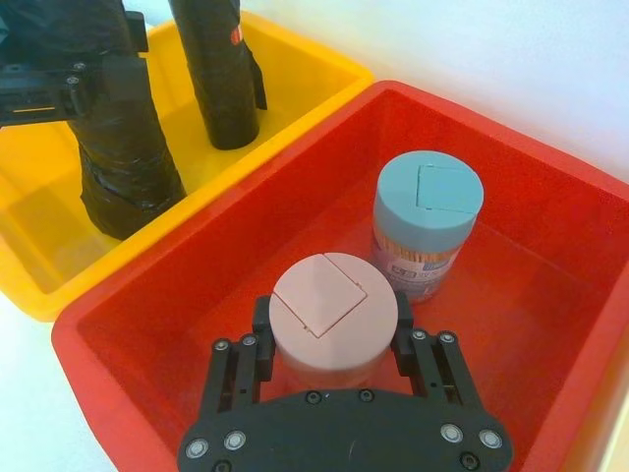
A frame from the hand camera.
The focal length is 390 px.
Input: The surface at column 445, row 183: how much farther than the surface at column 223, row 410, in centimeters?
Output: 5.4 cm
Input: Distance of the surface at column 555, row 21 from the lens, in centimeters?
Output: 20.0 cm
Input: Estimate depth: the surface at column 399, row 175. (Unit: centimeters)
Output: 18.4 cm
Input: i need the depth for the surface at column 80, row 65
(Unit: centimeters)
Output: 16.7 cm
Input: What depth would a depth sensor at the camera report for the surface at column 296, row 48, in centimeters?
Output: 28.5 cm
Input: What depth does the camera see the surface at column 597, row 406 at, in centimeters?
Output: 13.3 cm
